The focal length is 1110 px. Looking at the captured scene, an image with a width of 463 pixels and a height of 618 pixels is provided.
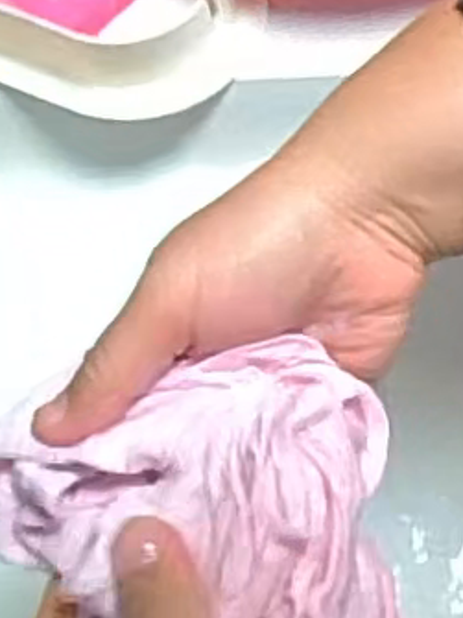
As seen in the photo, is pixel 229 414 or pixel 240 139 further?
pixel 240 139

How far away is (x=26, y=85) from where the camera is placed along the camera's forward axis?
1.716ft

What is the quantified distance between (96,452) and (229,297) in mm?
58

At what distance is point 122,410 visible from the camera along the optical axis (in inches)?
13.33

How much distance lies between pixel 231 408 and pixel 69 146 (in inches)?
9.66

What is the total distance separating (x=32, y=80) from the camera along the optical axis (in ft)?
1.710

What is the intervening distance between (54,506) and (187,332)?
0.061 m

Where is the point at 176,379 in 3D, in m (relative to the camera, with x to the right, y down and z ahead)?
(-0.016, 0.020, 0.339)

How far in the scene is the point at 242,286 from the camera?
32.9cm

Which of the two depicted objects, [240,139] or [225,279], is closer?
[225,279]

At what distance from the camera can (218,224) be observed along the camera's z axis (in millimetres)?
333

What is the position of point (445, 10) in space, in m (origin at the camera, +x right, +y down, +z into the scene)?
(0.065, -0.090, 0.324)

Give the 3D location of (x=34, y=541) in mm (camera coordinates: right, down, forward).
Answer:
(-58, 67, 349)

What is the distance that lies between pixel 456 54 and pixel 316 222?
65 mm

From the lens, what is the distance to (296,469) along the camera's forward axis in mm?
313

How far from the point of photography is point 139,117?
505mm

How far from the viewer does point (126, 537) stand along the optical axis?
1.039ft

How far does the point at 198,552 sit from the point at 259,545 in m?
0.019

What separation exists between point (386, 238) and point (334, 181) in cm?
2.4

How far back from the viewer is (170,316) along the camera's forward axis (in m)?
0.333
